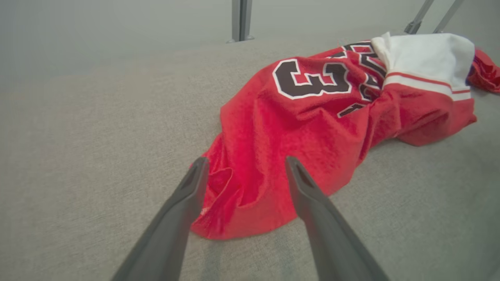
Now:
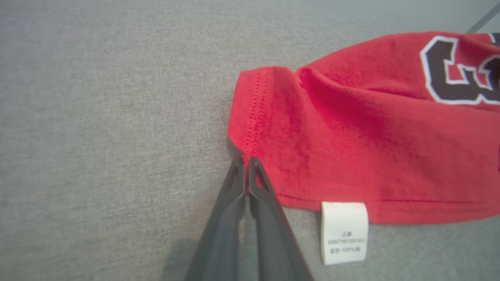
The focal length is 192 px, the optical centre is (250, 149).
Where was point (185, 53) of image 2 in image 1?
[133, 116]
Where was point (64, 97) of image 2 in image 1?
[61, 161]
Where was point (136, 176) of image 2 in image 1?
[103, 198]
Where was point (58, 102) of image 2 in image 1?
[58, 164]
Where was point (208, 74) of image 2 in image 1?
[148, 127]
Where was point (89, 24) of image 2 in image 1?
[72, 111]
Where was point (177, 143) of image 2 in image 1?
[127, 174]
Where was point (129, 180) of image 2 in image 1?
[100, 200]
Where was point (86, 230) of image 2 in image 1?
[77, 230]
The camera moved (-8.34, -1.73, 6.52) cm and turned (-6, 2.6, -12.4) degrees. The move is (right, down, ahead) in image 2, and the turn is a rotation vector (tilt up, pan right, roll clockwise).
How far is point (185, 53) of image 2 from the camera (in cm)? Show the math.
Match in image 1: (133, 116)
Lens distortion: small
Corrected for the turn = (133, 116) rotated by (6, -2.6, 12.4) degrees = (130, 67)
Shift in x = 130 - 185 = -55 px
Pixels from centre = 130 - 250 = -120 px
Depth = (focal length * move right - pixels from centre * move ahead) / shift = (192 * (-8.34) - (-120) * 6.52) / (-55) = (-1601.28 - (-782.4)) / (-55) = -818.88 / (-55) = 14.9 cm
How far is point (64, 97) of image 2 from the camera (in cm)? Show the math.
Match in image 1: (61, 161)
Lens distortion: too large to triangulate
Estimated depth ≈ 10.7 cm
